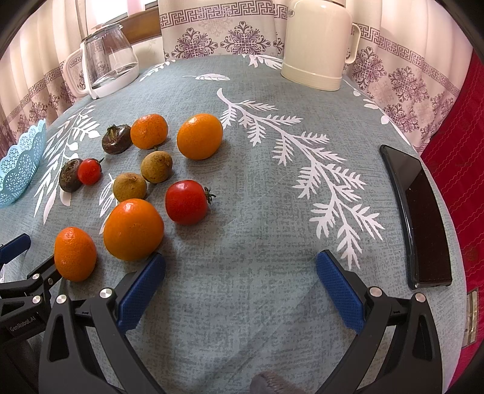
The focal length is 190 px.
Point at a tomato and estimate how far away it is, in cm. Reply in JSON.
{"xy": [187, 200], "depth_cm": 11.1}
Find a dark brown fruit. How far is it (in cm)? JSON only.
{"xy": [116, 140], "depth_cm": 16.2}
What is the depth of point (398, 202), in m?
0.13
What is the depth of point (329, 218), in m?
0.12
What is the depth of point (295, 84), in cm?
27.3
